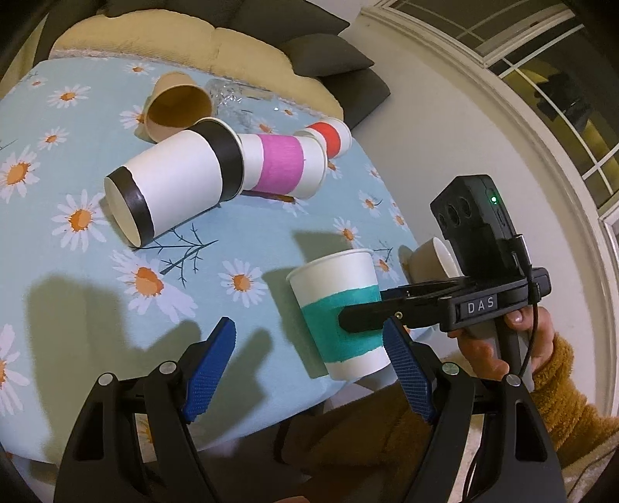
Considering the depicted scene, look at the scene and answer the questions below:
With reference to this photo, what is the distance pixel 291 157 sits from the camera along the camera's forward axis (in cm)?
21.3

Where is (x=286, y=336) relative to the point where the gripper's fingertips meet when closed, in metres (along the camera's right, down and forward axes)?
(-0.020, 0.029, 0.057)

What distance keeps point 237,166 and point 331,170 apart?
0.261 m

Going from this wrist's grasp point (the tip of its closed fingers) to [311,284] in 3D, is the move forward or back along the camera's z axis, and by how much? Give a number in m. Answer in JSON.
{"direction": "forward", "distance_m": 0.045}

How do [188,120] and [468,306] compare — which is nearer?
[468,306]

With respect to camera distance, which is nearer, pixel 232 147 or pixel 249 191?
pixel 232 147

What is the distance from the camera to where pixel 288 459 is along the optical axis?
42.1 cm

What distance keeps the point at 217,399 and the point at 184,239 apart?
12.0 cm

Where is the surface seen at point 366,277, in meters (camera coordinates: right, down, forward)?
(0.041, 0.014, 0.177)

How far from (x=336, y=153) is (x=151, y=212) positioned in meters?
0.302

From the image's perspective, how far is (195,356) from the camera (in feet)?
0.264

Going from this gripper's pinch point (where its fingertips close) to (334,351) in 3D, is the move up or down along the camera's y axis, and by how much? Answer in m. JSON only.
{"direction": "down", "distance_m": 0.035}

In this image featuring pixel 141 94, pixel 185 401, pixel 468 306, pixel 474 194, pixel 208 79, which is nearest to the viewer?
pixel 185 401

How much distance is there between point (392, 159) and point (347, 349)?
0.857m

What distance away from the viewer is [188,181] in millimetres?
132

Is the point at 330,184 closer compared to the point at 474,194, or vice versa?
the point at 474,194

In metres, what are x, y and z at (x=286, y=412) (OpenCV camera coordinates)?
(-0.019, 0.118, 0.156)

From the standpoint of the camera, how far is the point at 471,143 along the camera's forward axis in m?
0.598

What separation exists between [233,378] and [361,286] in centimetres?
11.3

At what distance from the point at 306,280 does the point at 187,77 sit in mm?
246

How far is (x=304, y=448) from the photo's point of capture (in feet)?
1.311

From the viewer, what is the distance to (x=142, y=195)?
107 millimetres

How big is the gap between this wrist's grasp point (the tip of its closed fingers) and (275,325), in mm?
65

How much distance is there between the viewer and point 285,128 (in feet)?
1.197

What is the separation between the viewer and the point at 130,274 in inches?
5.01

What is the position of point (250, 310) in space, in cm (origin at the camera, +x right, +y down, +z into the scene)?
(-4.7, 4.0, 17.8)

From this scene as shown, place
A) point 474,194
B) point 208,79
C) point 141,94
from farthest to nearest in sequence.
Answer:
point 208,79
point 141,94
point 474,194
